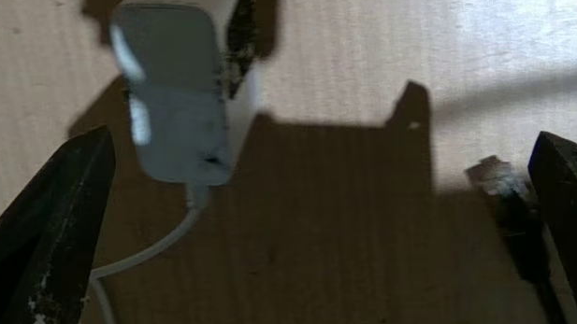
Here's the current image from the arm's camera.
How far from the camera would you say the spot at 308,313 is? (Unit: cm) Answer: 24.1cm
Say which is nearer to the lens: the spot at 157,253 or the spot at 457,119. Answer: The spot at 457,119
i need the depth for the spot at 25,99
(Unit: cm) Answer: 22.6cm
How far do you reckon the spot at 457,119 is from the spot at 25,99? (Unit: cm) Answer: 15.7cm
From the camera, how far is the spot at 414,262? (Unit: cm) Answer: 22.8cm
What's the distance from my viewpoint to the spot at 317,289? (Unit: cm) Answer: 23.7cm
